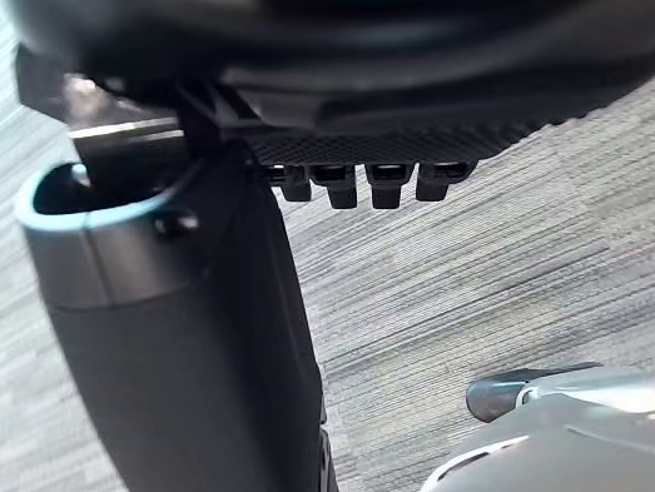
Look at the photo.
Of point <273, 229> and point <541, 313>, the shallower in depth is point <273, 229>.
The segment joining point <302, 319> and point <105, 143> has a length of 50 mm.
Between point <565, 264> and point <302, 319>, the greater distance from the camera belongs to point <565, 264>.
The z-distance from the camera to point <18, 287> is 976 mm.
The distance from point <565, 264> to point <541, 313> is 78 mm.
